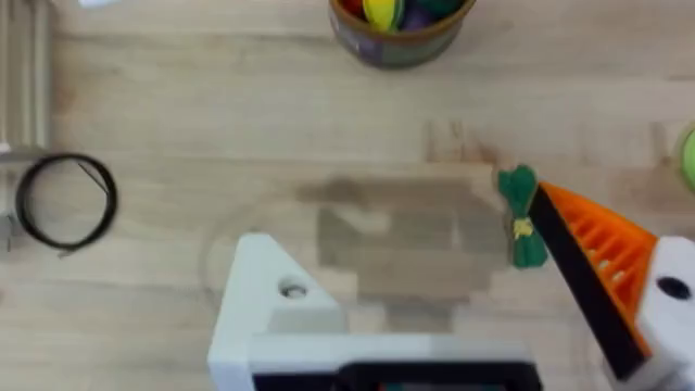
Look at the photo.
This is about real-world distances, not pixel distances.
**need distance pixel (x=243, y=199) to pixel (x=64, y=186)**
Somewhere around 20.2 cm.

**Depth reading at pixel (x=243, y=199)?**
42.3 cm from the camera.

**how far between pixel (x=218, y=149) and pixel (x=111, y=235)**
Looks like 14.6 cm.

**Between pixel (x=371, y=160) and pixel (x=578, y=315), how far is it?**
25.6 cm

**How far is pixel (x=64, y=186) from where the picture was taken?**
43.7 cm or so.

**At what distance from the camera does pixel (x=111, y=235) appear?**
Its depth is about 42.5 cm.

